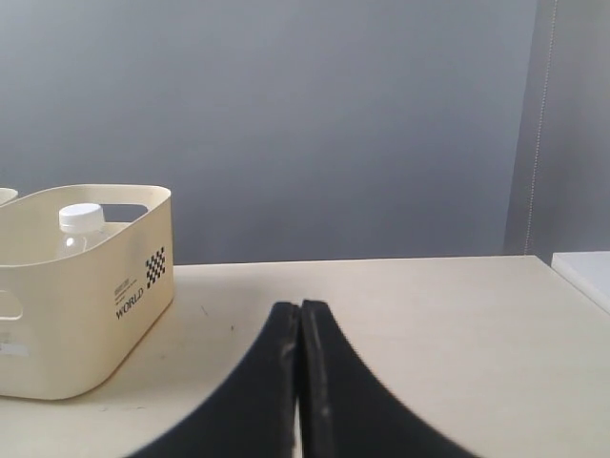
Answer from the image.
distance from camera to the surface at 21,397: 0.441 m
camera-to-surface at 71,347 distance: 0.423 m
further back: the grey wall near 334,114 or the bottle near 78,226: the grey wall
measured depth of the surface at 349,288: 0.639 m
the surface at 249,358/the surface at 453,299 closer to camera: the surface at 249,358
measured depth of the surface at 372,222: 1.052 m
